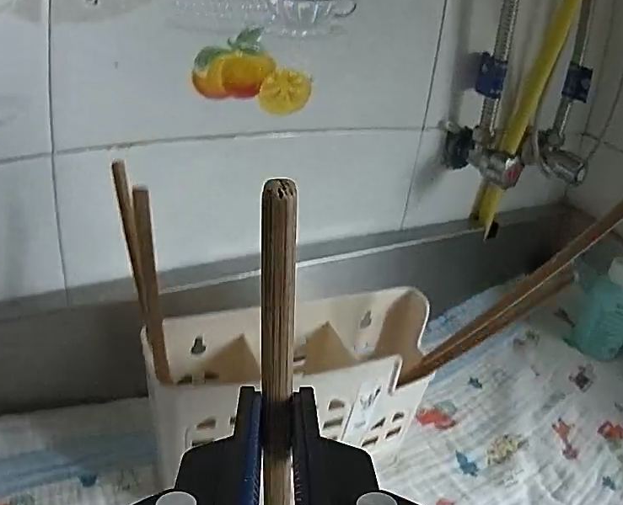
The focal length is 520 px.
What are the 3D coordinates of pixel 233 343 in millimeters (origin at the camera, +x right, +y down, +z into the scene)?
(-50, 59, 331)

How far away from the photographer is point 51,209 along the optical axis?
33.0 centimetres

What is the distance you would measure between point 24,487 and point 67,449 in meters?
0.049

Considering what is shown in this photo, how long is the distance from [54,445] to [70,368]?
0.211 feet

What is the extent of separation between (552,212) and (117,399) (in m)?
0.586

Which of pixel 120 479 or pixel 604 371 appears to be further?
pixel 604 371

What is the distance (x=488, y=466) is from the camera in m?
0.406

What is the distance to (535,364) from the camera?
0.539 meters

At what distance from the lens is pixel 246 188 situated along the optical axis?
41.1 cm

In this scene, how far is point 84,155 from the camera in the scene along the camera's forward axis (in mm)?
326

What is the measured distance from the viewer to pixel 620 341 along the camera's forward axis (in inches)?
21.74

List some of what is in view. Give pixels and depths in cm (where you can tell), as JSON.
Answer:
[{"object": "holder", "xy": [357, 393], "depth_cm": 30.9}, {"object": "chopstick", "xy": [276, 317]}, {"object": "cloth", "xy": [568, 452], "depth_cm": 42.7}]

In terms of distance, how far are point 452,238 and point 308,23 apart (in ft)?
0.921

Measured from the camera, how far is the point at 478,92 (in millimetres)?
467

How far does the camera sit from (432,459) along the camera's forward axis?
412 millimetres

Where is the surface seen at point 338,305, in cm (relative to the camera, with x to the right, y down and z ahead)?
(1.9, 3.6, 35.3)

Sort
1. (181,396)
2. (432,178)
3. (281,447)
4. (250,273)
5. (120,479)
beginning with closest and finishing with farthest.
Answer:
1. (281,447)
2. (181,396)
3. (120,479)
4. (250,273)
5. (432,178)

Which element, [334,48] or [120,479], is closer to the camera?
[120,479]
